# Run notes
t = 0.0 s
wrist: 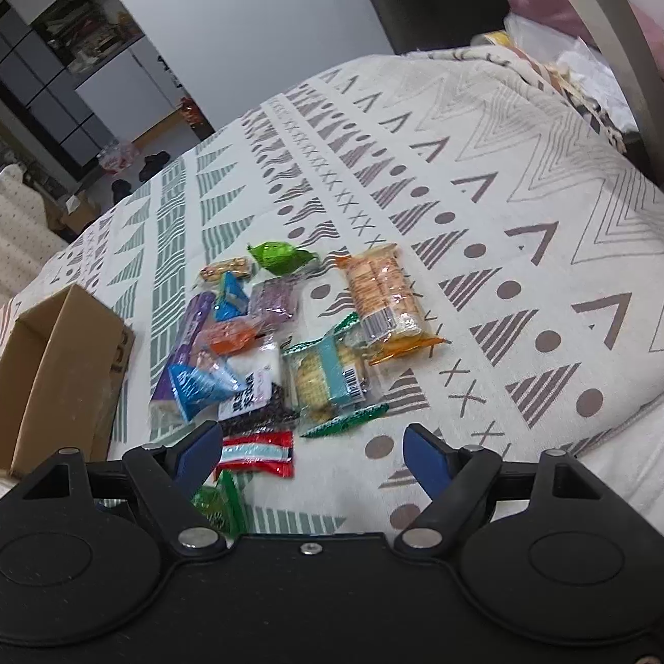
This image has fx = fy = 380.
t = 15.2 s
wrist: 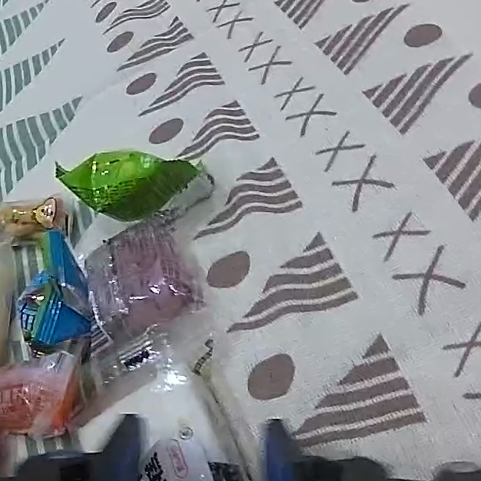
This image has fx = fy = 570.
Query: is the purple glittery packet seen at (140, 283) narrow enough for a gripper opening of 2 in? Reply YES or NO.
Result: YES
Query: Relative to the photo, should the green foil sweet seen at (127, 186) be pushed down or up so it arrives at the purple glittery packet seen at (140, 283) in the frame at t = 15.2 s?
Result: down
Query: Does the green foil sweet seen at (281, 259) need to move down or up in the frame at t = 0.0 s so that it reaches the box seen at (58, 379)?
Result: down
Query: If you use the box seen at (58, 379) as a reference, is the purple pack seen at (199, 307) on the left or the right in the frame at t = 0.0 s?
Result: right
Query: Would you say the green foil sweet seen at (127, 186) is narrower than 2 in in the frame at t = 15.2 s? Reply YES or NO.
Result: YES
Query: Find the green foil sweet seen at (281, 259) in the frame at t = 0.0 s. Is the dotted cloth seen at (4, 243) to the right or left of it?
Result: left
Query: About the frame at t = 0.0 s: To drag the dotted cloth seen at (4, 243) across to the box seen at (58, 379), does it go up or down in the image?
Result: down
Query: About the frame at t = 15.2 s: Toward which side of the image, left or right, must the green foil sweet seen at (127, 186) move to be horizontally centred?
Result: right
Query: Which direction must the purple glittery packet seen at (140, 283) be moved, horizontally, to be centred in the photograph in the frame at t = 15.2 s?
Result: right
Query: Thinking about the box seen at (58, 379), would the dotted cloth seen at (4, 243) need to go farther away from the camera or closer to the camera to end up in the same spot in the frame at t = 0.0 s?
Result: closer
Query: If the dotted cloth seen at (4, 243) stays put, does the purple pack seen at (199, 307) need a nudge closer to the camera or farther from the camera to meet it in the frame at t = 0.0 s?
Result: farther
